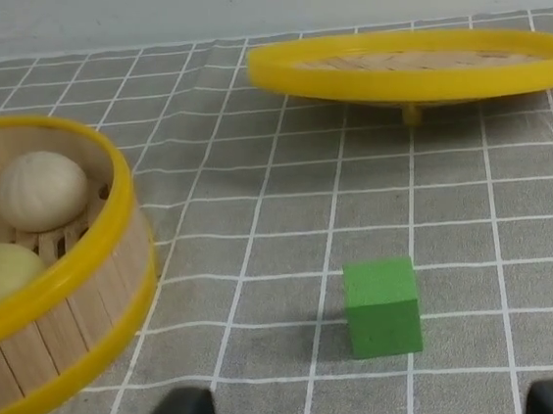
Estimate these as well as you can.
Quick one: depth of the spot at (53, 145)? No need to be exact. 22 in
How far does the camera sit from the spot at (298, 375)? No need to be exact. 17 in
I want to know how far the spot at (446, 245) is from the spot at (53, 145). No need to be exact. 10 in
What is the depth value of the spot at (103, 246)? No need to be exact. 18 in
